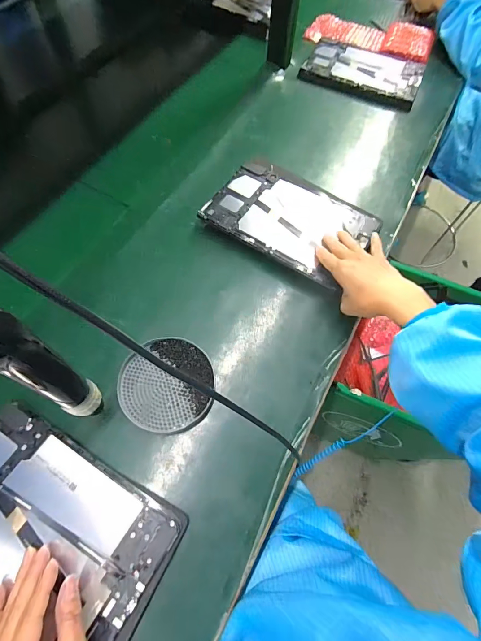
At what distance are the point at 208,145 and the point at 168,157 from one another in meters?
0.08

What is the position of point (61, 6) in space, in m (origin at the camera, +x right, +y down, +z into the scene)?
(-0.485, -0.852, 0.882)

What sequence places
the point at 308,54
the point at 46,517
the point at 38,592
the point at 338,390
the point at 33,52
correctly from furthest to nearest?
the point at 33,52 → the point at 308,54 → the point at 338,390 → the point at 46,517 → the point at 38,592

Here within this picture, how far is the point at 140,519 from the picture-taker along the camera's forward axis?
33.1 cm

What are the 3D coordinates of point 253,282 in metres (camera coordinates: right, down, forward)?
(0.019, -0.055, 0.473)

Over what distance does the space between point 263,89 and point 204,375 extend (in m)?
0.60

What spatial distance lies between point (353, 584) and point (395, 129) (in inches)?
28.88

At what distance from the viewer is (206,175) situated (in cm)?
55.5

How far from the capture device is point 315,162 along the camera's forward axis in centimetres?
58.8

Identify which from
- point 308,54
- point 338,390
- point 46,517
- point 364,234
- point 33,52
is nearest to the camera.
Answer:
point 46,517

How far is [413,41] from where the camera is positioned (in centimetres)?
70.8

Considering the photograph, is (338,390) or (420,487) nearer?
(338,390)

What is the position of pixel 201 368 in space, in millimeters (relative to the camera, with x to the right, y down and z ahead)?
(-48, 59, 404)

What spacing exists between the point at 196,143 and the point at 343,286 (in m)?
0.40

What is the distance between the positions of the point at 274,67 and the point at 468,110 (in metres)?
0.56

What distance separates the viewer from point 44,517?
326 mm

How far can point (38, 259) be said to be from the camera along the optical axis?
48.9 cm

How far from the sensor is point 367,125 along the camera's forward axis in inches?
25.03

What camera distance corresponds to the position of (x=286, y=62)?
66.9 centimetres

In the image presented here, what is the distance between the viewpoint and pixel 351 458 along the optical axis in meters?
1.00

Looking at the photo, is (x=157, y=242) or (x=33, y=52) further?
(x=33, y=52)

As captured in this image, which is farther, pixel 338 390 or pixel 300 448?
pixel 338 390

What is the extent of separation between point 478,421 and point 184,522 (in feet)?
1.00
